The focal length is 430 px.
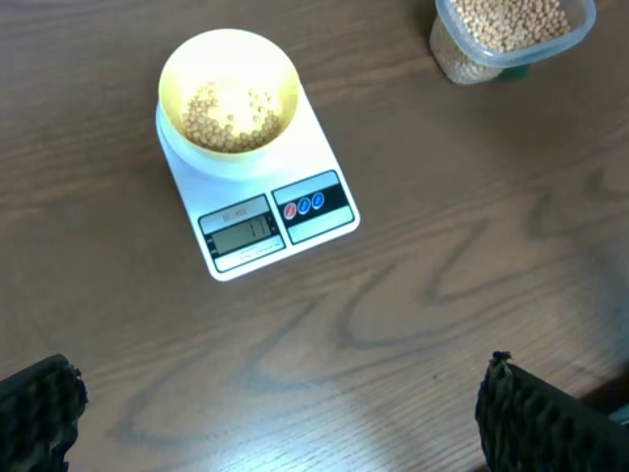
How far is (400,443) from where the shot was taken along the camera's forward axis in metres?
0.382

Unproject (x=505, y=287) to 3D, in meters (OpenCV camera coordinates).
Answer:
(0.190, 0.052, 0.438)

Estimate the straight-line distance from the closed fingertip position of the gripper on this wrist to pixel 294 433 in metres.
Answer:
0.307

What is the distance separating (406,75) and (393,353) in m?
0.303

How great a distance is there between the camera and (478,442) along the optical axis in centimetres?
39.4

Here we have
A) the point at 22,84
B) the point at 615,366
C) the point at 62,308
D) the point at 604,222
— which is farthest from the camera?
the point at 604,222

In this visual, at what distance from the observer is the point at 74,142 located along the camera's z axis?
0.401 meters

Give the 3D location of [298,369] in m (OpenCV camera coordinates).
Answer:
(-0.015, 0.120, 0.383)

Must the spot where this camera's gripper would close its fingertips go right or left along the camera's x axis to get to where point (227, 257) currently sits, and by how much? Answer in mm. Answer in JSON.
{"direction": "left", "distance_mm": 72}

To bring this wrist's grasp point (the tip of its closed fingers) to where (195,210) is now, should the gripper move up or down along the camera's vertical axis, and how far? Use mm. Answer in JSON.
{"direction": "up", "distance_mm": 57}

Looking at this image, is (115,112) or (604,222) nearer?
(115,112)

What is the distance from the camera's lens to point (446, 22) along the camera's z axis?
0.429 metres

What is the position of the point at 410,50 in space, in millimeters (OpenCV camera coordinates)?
(109, -212, 494)

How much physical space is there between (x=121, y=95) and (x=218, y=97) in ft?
0.373

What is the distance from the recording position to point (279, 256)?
393mm

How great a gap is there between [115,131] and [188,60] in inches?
4.33

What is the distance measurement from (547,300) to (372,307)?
0.594ft

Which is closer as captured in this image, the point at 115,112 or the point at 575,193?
the point at 115,112

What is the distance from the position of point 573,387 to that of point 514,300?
9.6 cm

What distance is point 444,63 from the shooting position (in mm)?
480

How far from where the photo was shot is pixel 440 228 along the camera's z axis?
443mm

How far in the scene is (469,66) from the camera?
17.96 inches

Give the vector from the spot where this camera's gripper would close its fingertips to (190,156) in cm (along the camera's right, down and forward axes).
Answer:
(-9.7, -10.0, 25.6)

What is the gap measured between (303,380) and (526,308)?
9.20 inches

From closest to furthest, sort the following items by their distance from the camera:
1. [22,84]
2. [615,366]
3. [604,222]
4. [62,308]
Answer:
1. [62,308]
2. [22,84]
3. [615,366]
4. [604,222]

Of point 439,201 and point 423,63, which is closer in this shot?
point 439,201

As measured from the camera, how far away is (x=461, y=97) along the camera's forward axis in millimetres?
489
